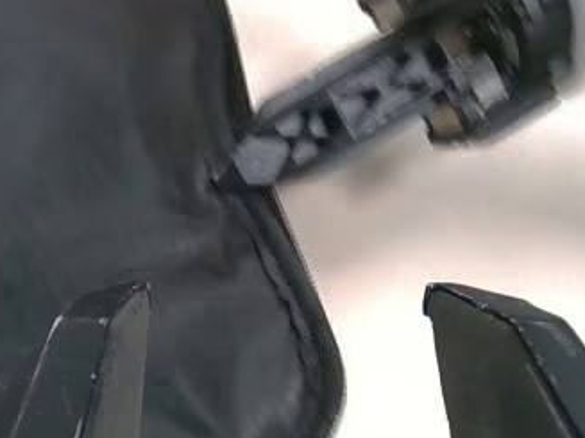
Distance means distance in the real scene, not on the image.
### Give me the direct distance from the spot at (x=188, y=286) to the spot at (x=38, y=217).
52 mm

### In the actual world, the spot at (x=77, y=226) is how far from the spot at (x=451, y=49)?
123 mm

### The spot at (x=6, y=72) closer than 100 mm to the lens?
no

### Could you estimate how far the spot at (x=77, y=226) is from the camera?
214 mm

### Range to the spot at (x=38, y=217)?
214 mm

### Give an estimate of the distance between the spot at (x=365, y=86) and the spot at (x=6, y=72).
127 mm

